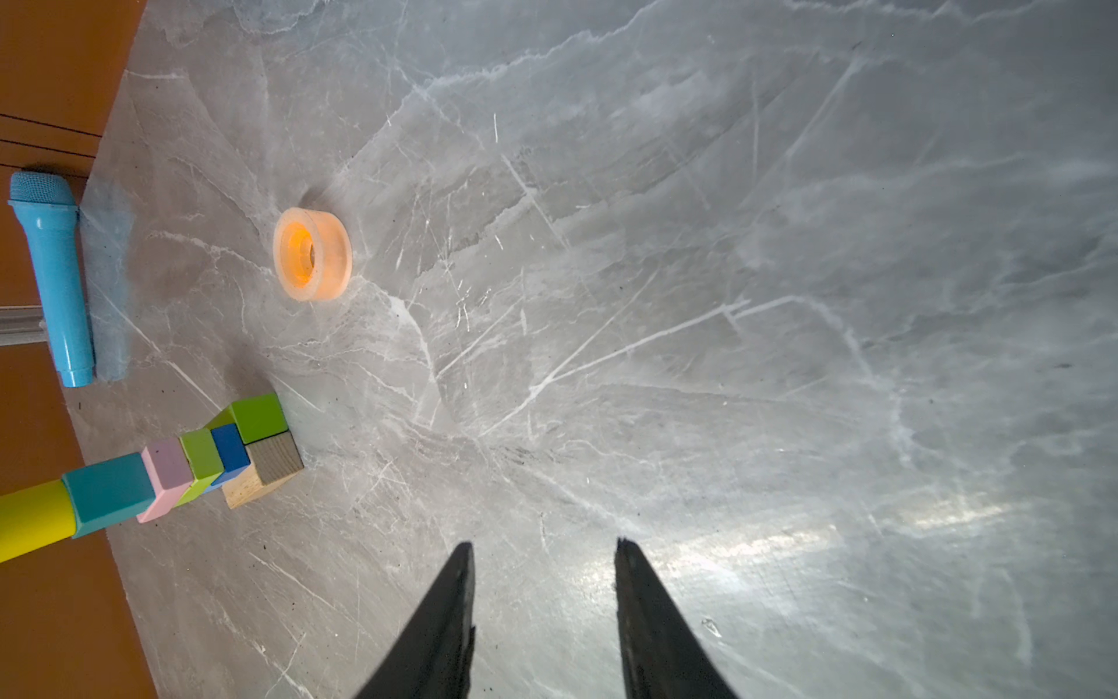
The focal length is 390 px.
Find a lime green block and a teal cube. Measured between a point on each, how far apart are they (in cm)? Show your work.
Lime green block: at (258, 413), depth ≈ 28.5 cm
Teal cube: at (110, 489), depth ≈ 22.4 cm
Offset in the image plane ≈ 5.0 cm
Depth offset = 28.5 - 22.4 = 6.1 cm
Distance = √(offset in the image plane² + depth offset²) = √(5.0² + 6.1²) = 7.9 cm
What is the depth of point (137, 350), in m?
0.427
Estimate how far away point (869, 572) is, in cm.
13.2
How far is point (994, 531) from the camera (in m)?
0.116
